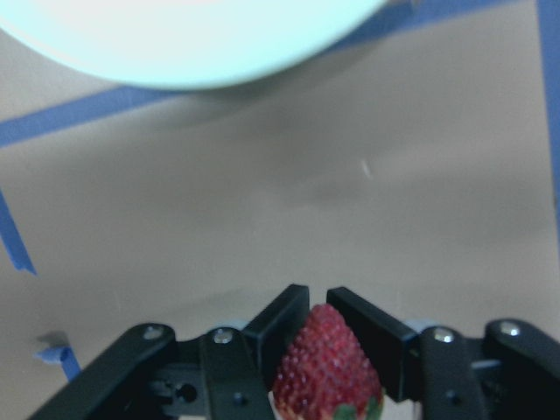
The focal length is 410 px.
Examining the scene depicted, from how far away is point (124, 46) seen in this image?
14.2cm

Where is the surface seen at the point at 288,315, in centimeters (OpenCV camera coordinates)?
(0.0, 3.2, 12.4)

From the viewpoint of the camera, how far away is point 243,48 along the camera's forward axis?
0.453 feet

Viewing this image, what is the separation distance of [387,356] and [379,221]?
0.230 feet

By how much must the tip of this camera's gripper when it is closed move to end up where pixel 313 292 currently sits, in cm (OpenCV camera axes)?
(0.0, -0.2, 2.0)

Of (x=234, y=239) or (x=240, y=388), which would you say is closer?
(x=240, y=388)

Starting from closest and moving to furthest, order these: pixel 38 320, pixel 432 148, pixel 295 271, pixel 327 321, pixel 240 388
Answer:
pixel 240 388 < pixel 327 321 < pixel 432 148 < pixel 295 271 < pixel 38 320

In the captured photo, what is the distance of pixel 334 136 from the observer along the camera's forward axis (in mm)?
160

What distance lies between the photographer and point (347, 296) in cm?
13.8

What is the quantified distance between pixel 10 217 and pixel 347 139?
15.5 centimetres

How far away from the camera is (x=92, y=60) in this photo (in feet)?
0.458

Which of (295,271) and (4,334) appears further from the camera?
(4,334)

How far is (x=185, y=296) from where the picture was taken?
0.613ft

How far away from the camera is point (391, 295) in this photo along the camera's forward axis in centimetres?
17.6

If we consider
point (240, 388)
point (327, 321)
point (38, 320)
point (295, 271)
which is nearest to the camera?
point (240, 388)

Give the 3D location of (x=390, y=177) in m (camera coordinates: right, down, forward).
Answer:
(0.041, -0.012, 0.162)

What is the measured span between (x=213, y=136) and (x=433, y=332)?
10.9 cm

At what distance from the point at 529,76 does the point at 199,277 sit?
0.506 ft

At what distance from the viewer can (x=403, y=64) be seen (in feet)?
0.494

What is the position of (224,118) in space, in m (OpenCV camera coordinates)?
(-0.025, -0.036, 0.163)

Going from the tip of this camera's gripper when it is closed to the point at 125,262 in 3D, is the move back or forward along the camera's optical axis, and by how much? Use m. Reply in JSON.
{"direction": "forward", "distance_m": 0.027}

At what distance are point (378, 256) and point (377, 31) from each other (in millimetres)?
88

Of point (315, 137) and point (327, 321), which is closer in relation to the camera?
point (327, 321)

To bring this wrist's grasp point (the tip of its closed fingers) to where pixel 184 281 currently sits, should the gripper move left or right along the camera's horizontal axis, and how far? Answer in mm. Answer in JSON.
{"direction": "left", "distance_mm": 58}

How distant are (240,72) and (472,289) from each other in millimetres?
127

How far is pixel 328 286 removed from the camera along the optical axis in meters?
0.178

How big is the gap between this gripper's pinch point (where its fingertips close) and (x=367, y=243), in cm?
3.5
